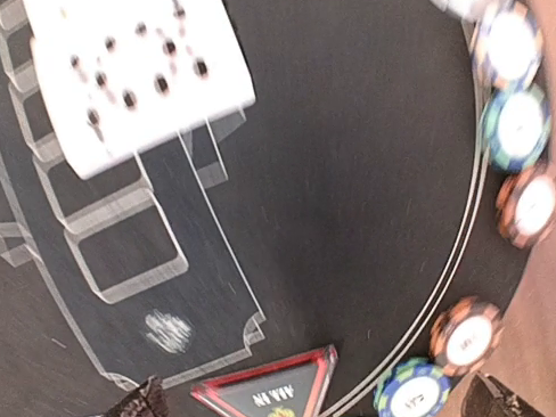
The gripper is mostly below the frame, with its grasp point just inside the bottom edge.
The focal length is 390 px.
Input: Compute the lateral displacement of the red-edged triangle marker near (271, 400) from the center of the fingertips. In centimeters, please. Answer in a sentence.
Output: Centering the tool tip on the red-edged triangle marker near (271, 400) calls for a sideways translation of 2.2 centimeters left.
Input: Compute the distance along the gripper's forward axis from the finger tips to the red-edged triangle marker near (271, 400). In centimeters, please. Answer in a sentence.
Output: Measured along the approach axis, the fingertips are short of the red-edged triangle marker near (271, 400) by 5.2 centimeters.
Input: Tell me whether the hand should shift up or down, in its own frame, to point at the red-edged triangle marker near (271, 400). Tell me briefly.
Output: You'd move down.
